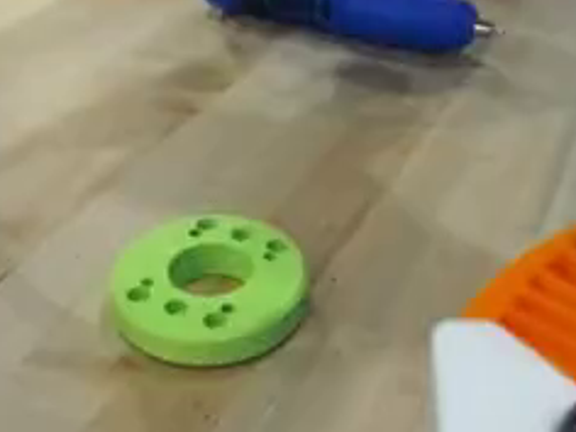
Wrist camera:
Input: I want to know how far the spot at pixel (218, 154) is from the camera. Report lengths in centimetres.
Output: Depth: 52.8 centimetres.
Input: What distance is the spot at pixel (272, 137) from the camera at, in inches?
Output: Around 21.4 inches.
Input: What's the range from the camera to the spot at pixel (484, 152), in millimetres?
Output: Somewhere near 530 millimetres.
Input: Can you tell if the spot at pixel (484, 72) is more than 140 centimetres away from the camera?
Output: no
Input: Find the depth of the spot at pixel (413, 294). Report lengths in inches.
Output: Somewhere near 16.8 inches.
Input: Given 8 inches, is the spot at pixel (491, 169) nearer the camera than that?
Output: no
